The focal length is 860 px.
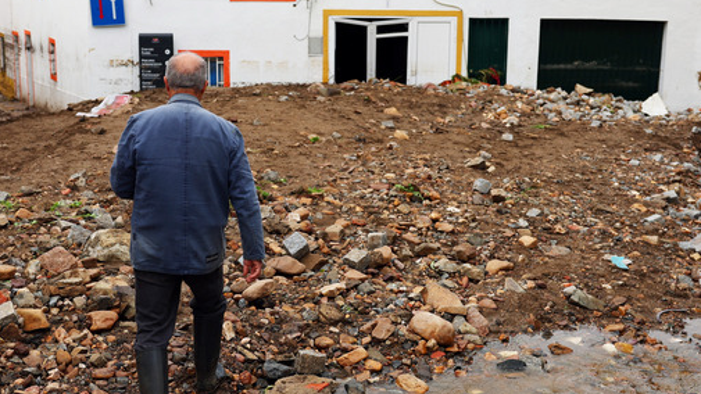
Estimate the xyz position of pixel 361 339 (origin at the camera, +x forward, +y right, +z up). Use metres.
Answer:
(5.46, 0.07, -0.89)

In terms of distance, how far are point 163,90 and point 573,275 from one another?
1148 centimetres

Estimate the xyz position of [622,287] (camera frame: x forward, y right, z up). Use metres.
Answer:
(6.50, 2.01, -0.67)

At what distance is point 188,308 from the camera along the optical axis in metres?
5.64

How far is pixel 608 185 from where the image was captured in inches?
372

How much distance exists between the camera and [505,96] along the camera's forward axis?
587 inches

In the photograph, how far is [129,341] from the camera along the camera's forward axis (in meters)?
5.13

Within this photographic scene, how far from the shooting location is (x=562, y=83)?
60.0 ft

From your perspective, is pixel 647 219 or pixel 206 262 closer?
pixel 206 262

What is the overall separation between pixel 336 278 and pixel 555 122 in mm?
7707

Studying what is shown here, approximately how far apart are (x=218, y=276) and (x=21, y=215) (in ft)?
10.9

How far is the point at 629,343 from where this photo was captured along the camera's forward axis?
5.62 metres

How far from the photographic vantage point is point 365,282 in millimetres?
6146

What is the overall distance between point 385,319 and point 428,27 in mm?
12777

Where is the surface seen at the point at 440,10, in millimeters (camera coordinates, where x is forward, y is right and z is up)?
(17546, 1844, 3824)

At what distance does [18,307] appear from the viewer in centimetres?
536

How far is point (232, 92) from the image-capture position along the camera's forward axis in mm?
15095

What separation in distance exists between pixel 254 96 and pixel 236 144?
10.1 m

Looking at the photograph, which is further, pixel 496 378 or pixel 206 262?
pixel 496 378

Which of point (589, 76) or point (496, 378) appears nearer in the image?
point (496, 378)

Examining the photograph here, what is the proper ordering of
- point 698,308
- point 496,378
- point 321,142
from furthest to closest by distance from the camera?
point 321,142 > point 698,308 > point 496,378

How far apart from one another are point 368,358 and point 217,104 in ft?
28.0

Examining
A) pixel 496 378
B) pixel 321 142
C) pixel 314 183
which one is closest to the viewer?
pixel 496 378
